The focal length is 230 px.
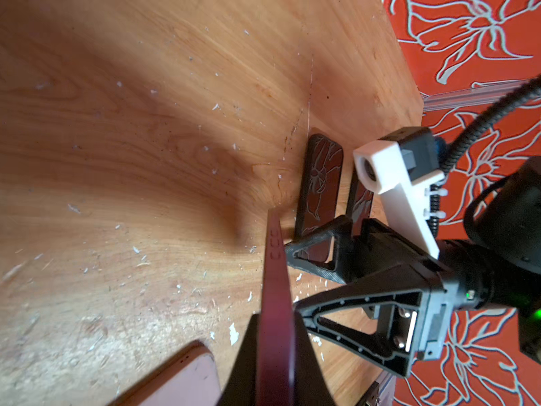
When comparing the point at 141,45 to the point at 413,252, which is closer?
the point at 141,45

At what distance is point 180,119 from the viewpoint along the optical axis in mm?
159

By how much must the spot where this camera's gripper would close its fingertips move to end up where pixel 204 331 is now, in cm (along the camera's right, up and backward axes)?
(-5.5, -5.1, -9.7)

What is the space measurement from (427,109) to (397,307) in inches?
31.64

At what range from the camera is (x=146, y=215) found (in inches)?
5.88

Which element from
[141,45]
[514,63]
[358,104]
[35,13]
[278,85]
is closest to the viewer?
[35,13]

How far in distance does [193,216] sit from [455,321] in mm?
808

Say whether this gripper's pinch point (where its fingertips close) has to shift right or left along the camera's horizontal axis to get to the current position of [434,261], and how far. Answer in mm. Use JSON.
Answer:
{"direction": "right", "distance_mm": 112}

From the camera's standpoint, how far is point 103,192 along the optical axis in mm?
132

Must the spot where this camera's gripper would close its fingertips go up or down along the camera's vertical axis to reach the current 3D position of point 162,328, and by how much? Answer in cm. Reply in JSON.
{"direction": "down", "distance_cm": 3.5}

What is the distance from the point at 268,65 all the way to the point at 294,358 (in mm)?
221

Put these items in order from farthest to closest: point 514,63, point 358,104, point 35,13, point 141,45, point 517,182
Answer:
point 514,63
point 358,104
point 517,182
point 141,45
point 35,13

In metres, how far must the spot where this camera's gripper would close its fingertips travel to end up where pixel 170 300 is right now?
0.104

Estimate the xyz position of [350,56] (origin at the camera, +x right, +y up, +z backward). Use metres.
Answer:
(0.116, 0.199, -0.324)

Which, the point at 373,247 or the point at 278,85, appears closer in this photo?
the point at 373,247

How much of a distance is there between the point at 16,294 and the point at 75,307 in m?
0.026

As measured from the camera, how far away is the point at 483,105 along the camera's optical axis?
2.106 feet

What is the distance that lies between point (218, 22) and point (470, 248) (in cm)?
26.7

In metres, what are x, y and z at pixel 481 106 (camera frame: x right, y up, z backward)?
(0.610, 0.260, -0.644)

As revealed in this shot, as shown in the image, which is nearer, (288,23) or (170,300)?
(170,300)

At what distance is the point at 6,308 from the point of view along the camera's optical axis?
0.359 ft

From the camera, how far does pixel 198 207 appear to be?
176 millimetres

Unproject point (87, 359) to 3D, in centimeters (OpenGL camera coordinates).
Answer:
(-10.6, -8.4, -13.5)

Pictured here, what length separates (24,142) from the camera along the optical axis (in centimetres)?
10.7

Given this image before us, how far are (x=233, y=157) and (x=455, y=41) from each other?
1.995 feet

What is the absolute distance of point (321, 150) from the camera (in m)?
0.272

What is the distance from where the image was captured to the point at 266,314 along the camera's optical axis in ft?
0.221
